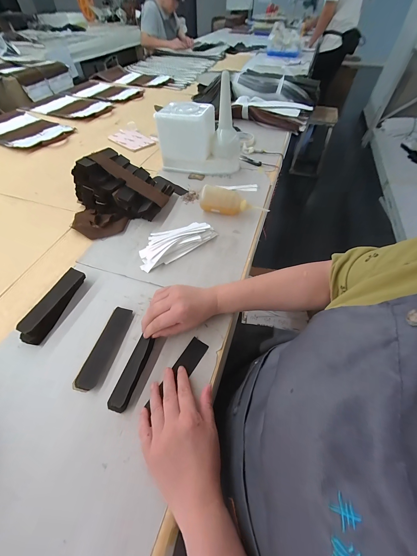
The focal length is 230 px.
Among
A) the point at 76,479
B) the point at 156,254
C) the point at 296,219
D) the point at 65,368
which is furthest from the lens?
the point at 296,219

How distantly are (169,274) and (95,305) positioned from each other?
0.511ft

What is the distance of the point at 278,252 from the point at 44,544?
2.145m

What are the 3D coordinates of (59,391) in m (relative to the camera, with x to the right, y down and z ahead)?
(-0.230, 0.175, 0.350)

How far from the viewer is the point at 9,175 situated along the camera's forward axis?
716mm

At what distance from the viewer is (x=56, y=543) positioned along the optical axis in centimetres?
25.5

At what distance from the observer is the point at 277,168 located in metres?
0.750

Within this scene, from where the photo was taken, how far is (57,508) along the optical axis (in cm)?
27.2

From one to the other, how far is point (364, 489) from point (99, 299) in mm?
448

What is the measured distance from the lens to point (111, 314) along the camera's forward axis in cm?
42.7

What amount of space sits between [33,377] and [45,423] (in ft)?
0.255

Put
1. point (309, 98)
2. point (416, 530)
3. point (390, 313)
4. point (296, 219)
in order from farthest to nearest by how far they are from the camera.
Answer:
point (296, 219), point (309, 98), point (390, 313), point (416, 530)

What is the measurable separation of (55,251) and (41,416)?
1.125ft

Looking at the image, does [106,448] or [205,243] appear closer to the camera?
[106,448]

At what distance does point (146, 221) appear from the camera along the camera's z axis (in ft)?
1.948

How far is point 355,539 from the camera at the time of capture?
0.441 ft

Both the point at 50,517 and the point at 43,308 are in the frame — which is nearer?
the point at 50,517

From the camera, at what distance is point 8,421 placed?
0.328 m

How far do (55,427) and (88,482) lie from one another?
89mm

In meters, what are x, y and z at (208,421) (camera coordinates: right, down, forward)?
(-0.001, 0.191, 0.303)

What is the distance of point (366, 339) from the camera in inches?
8.12

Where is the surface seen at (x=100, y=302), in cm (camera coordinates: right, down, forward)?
(-21.1, 4.7, 44.6)

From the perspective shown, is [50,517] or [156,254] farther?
[156,254]
